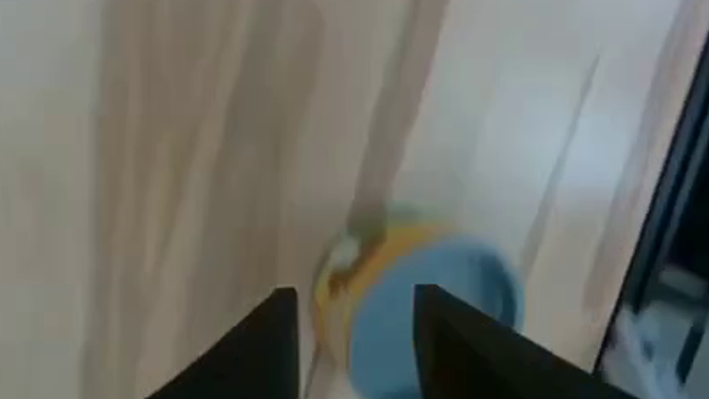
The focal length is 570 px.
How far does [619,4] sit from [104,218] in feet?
0.680

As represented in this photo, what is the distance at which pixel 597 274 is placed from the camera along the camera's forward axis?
0.264 metres

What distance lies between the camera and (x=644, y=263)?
27.2 centimetres

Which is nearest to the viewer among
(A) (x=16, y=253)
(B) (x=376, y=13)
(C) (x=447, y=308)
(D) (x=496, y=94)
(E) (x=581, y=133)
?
(C) (x=447, y=308)

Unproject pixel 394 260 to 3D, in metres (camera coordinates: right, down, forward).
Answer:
(0.012, 0.020, 0.186)

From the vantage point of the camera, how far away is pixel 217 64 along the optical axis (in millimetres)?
173

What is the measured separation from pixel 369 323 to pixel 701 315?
0.637 feet

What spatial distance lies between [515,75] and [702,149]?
109 mm

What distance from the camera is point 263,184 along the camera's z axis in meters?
0.188

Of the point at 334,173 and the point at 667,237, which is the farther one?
the point at 667,237

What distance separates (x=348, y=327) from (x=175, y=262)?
6.1cm

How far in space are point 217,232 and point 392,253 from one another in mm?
58

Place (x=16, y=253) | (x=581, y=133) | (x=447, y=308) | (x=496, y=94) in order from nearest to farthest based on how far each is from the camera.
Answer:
(x=447, y=308), (x=16, y=253), (x=496, y=94), (x=581, y=133)

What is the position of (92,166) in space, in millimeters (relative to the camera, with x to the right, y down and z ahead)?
(-78, -10, 164)

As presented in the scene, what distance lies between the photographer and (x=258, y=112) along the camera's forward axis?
18.2 cm

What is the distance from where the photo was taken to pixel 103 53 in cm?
15.8

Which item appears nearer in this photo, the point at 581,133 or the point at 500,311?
the point at 500,311

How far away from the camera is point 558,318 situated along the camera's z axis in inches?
10.26

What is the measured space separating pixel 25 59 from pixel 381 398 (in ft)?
0.512

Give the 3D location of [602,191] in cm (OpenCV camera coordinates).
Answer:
(10.5, -0.3, 25.4)

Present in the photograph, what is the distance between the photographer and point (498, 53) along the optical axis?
21.5 cm

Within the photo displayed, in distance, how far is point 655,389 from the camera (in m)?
0.260

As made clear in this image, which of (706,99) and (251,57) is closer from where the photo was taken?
(251,57)
